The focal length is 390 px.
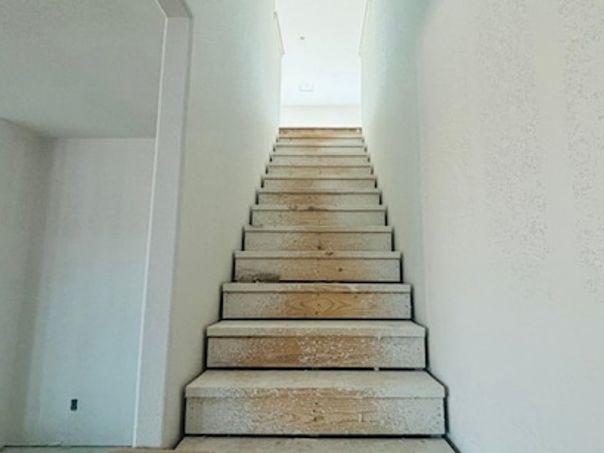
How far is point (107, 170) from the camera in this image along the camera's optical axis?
11.9 feet

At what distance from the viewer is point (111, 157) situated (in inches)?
143

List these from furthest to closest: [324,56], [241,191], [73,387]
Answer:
[324,56] → [73,387] → [241,191]

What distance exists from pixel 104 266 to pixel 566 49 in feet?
11.9

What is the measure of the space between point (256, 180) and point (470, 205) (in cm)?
207

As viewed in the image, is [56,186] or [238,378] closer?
[238,378]

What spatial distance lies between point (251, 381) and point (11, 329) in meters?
2.80

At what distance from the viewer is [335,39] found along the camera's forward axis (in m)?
5.60

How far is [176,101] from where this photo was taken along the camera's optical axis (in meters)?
1.44

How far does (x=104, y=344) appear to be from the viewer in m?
3.39

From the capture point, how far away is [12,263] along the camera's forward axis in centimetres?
333

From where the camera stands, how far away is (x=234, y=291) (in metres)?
2.02

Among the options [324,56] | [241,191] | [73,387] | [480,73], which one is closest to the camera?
[480,73]

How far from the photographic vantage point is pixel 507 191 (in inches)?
36.6

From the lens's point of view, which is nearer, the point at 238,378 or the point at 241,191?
the point at 238,378

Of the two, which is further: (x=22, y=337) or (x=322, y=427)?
(x=22, y=337)

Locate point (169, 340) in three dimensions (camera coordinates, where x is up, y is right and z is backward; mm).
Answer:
(-378, -437, -1336)

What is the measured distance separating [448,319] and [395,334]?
31 cm

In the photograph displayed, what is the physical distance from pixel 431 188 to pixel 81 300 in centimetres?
316

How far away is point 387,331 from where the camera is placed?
5.48 ft

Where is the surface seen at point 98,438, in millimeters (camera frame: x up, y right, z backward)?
(-1718, -1635, -3295)

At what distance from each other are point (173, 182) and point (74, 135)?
275 cm

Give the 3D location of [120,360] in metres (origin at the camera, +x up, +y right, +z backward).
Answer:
(-1.11, -1.50, -3.36)
